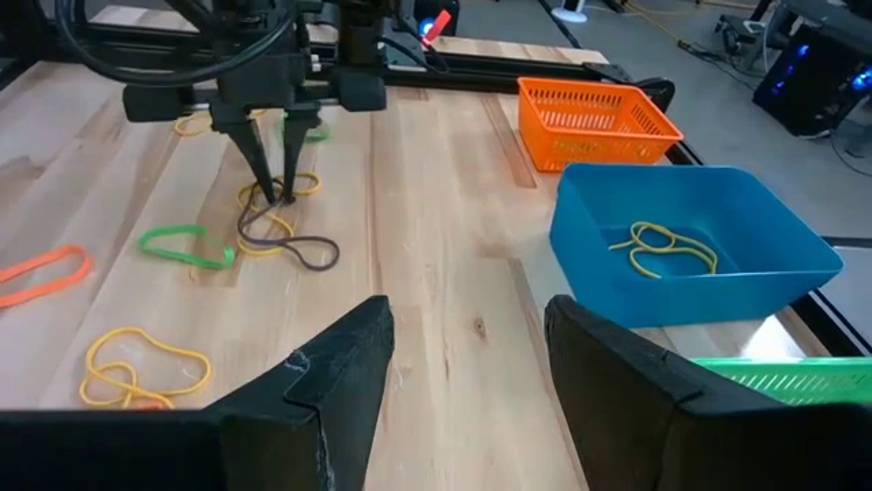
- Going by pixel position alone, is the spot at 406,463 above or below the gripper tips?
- In the image, the spot at 406,463 is below the gripper tips.
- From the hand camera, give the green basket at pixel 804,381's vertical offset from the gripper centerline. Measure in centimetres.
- Just 11.8 cm down.
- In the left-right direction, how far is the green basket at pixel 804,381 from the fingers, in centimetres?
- Best guess: 21.4 cm right.
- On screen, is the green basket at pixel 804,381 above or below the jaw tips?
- The green basket at pixel 804,381 appears below the jaw tips in the picture.
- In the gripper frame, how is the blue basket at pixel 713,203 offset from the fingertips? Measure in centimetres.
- It's 25.0 cm right, 5.7 cm down and 30.3 cm forward in the gripper's frame.
